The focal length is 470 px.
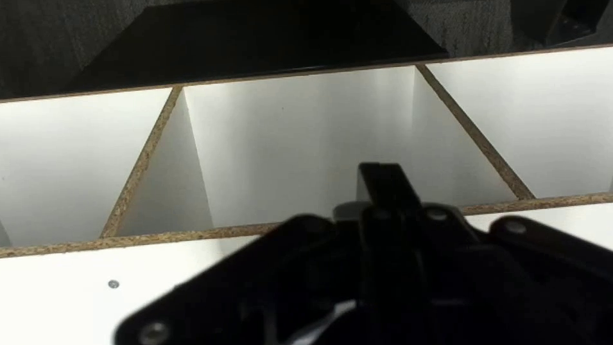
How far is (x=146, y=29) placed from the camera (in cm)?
82.2

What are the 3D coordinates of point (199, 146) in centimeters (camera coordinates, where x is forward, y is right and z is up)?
(61.9, -14.1, 3.5)

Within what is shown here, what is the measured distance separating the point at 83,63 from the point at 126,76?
511 millimetres

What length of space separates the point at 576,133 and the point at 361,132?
294 millimetres

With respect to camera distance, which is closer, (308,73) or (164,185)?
(164,185)

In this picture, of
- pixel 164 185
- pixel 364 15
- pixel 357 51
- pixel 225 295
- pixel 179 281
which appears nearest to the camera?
pixel 225 295

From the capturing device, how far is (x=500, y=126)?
0.632 m

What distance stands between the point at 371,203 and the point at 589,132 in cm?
62.7

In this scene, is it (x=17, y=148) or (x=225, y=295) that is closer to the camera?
(x=225, y=295)

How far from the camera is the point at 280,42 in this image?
2.260 feet

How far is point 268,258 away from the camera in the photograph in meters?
0.108

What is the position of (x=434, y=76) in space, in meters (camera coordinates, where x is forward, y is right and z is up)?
(0.539, 0.146, 0.110)

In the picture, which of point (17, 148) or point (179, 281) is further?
point (17, 148)

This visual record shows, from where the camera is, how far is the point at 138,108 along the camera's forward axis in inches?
22.97

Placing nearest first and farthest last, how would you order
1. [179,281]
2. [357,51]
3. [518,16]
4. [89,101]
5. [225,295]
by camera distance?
[225,295], [179,281], [89,101], [357,51], [518,16]

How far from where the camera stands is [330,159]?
0.640m

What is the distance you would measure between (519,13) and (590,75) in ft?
1.497

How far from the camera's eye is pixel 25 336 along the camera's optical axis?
0.362 m

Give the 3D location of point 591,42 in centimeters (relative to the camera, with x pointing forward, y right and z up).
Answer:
(107.3, 64.8, 29.7)

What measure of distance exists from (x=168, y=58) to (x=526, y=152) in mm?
521

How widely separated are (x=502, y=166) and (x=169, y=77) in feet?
1.391

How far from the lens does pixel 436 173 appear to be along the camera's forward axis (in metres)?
0.517

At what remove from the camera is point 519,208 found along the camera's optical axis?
0.327 metres
